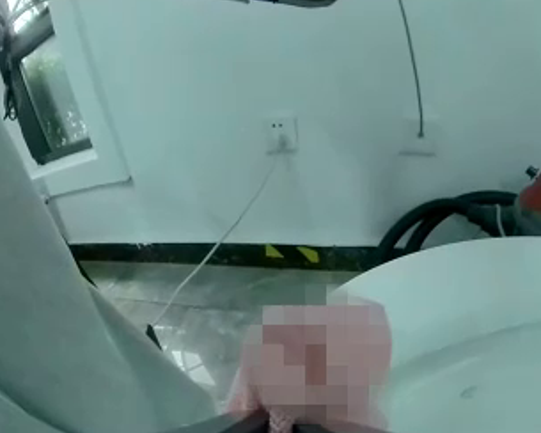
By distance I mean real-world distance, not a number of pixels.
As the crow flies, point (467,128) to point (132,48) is 89.7 cm.
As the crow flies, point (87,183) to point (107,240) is 25.8 cm.
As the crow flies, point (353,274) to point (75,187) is 108.9 cm.
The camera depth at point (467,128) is 57.4 cm.
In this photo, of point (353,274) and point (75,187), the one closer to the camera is point (353,274).
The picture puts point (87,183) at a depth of 93.2 cm.
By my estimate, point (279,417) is 8.1 cm from the camera.
